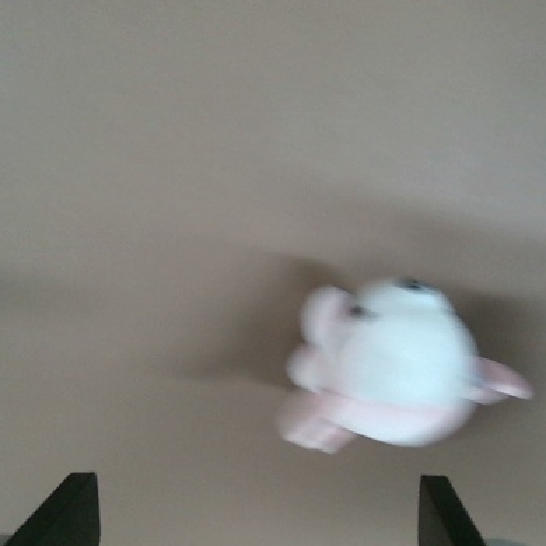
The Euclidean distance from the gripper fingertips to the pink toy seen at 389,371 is 18 centimetres.
